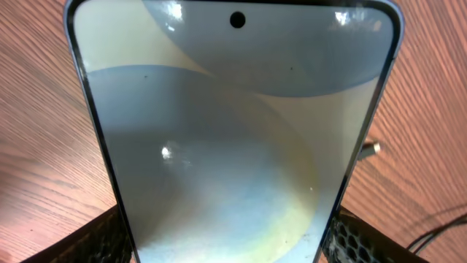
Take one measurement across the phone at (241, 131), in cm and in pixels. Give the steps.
Real size ≈ 7.6 cm
Edges: (95, 131), (366, 131)
Apparent size = 366 − 95 = 271 px
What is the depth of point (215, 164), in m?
0.07
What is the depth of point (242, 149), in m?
0.07
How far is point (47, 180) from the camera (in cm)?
25.9
